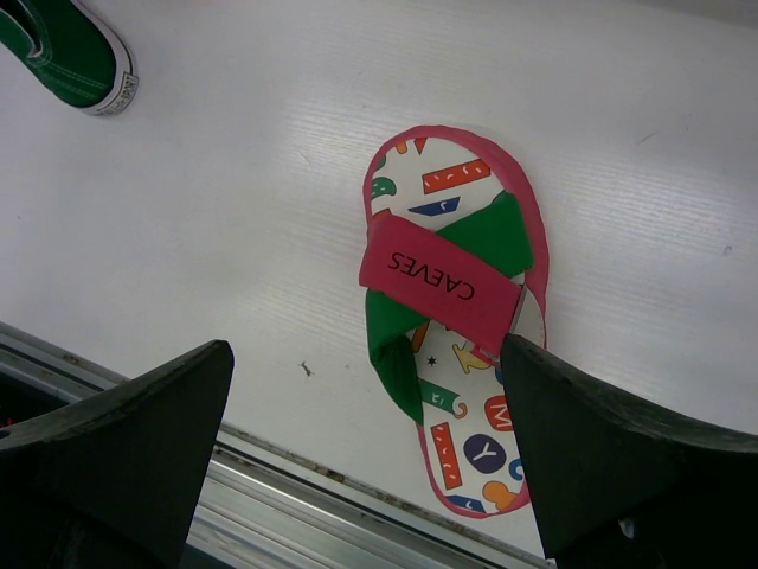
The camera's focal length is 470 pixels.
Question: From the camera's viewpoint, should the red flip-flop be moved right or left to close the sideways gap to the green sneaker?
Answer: left

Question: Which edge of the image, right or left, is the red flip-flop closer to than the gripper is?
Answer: right

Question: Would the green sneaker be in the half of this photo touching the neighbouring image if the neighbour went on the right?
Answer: no

